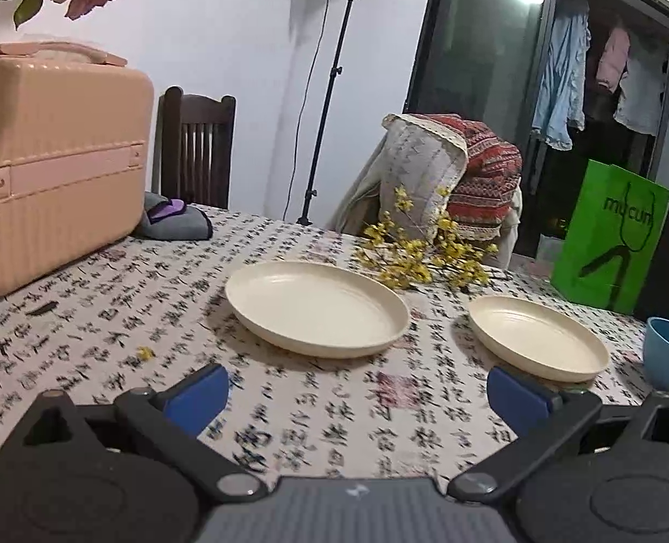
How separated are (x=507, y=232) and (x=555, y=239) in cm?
289.2

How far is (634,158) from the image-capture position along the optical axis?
2.73m

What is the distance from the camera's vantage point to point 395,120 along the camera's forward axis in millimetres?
1303

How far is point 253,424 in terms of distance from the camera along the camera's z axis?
0.918ft

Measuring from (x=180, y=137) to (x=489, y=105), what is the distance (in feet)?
5.83

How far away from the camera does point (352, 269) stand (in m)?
0.64

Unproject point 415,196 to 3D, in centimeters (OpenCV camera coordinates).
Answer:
(23.2, -21.7, 114.0)

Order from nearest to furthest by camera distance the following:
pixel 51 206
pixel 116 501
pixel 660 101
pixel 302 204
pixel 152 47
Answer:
pixel 116 501, pixel 51 206, pixel 152 47, pixel 302 204, pixel 660 101

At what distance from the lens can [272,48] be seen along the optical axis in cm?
151.5

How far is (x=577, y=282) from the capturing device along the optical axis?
2.242ft

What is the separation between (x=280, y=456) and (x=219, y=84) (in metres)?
1.18

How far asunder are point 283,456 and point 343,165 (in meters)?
1.81

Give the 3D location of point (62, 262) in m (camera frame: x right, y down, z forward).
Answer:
(-0.328, -0.009, 0.409)

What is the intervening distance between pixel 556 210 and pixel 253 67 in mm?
3237

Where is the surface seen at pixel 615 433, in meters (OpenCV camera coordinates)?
(0.071, 0.042, 0.080)

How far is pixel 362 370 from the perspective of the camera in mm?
376

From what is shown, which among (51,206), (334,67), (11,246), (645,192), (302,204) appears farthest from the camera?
(302,204)

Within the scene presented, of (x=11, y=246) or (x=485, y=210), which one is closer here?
(x=11, y=246)

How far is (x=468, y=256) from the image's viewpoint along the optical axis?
0.66 metres

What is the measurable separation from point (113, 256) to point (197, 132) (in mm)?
662

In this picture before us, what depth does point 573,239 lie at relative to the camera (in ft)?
2.35

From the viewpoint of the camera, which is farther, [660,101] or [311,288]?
[660,101]
